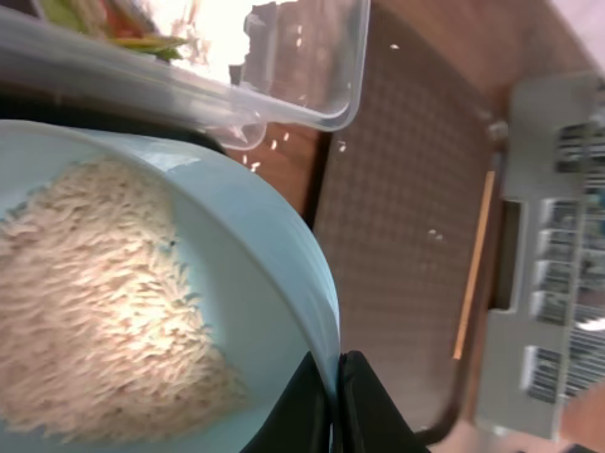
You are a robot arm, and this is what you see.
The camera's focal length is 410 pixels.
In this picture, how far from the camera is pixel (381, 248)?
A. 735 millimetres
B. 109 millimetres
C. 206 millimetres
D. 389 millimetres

D

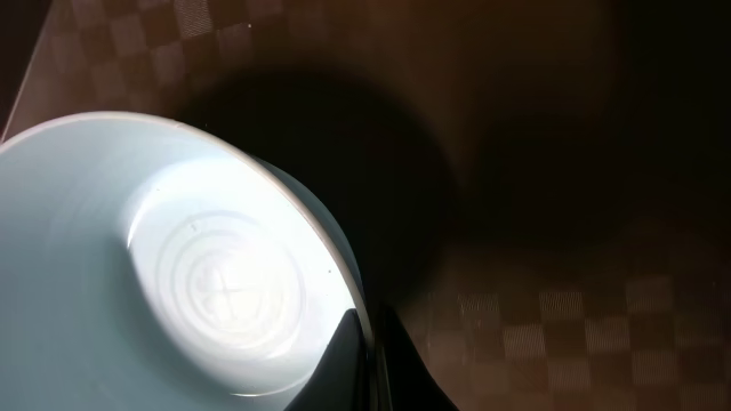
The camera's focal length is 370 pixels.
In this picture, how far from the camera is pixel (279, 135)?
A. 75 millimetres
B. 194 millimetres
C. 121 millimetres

C

